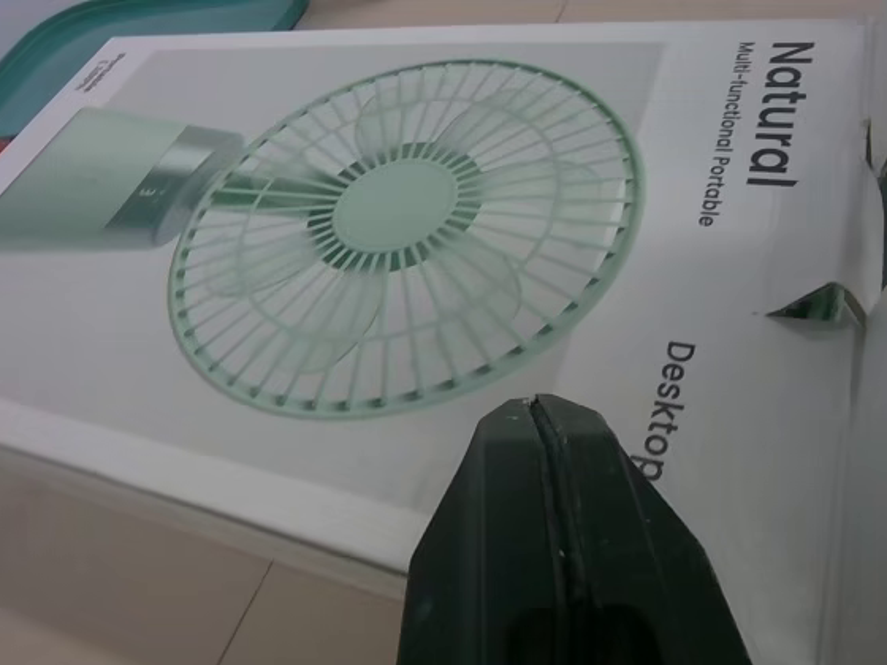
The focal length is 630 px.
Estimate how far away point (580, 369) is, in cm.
11.3
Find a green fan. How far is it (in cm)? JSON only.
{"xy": [423, 228], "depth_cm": 14.0}
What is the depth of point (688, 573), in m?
0.063
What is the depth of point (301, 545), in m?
0.109
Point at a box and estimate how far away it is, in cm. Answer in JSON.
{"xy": [289, 254], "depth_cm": 14.5}
